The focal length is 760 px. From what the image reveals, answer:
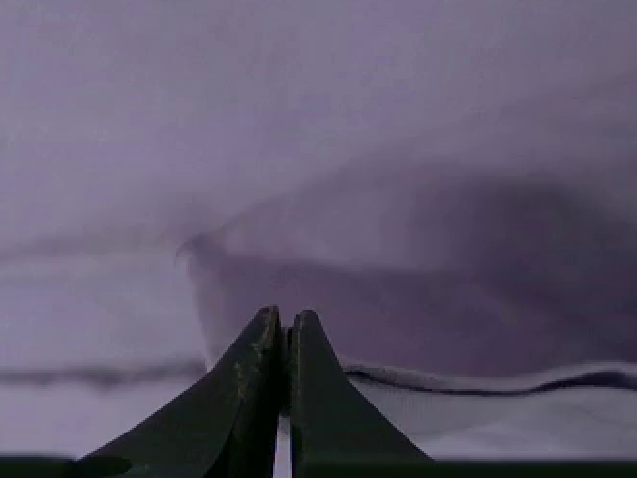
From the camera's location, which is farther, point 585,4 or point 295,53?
point 295,53

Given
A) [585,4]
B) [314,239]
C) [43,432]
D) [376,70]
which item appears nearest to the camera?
[585,4]

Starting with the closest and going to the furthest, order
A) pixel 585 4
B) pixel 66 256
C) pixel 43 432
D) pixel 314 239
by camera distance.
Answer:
pixel 585 4 → pixel 314 239 → pixel 66 256 → pixel 43 432

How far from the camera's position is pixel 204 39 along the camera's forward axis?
0.20 m

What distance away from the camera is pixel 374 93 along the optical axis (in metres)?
0.19

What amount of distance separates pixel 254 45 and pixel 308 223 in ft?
0.17

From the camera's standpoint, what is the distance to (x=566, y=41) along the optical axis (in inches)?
6.75

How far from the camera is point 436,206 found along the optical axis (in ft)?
0.65

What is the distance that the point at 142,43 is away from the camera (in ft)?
0.69

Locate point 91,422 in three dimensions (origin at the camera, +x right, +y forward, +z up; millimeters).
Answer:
(-86, 289, -70)

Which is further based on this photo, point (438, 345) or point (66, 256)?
point (66, 256)

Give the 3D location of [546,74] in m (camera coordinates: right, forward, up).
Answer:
(0.053, 0.176, 0.038)

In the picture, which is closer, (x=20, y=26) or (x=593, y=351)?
(x=593, y=351)

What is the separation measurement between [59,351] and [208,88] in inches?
4.96

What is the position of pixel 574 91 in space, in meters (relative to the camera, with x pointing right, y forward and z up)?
(0.059, 0.176, 0.034)

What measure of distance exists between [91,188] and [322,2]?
9.9 centimetres

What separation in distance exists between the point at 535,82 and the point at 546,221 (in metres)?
0.03

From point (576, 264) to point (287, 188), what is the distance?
0.08m

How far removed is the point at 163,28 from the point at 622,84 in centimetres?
11.8

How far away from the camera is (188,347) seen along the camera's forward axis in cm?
25.3

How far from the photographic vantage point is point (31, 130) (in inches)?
9.36

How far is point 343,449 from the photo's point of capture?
83mm

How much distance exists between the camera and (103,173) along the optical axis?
0.23 meters
